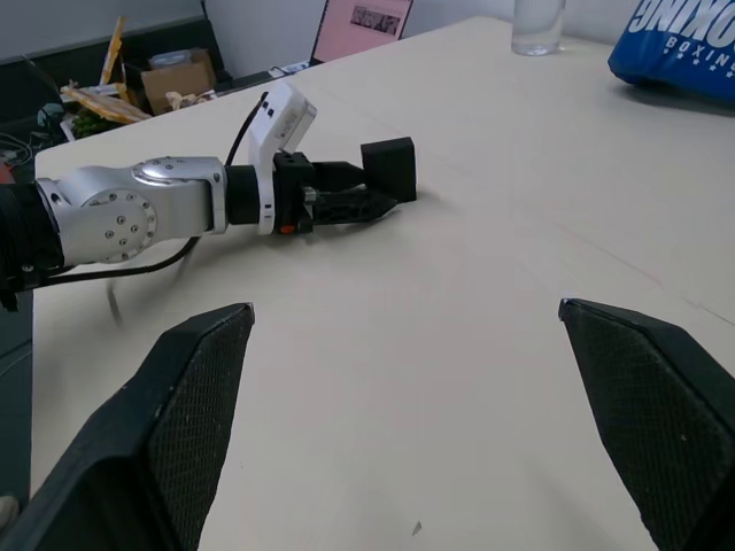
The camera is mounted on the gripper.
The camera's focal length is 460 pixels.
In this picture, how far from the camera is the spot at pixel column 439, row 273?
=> Around 0.331 m
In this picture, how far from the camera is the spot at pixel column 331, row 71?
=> Around 0.725 m
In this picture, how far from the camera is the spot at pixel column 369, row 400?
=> Around 0.258 m
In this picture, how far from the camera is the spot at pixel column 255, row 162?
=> Around 0.350 m
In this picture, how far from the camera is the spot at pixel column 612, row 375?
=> Around 0.083 m
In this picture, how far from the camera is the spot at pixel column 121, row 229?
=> Around 0.307 m
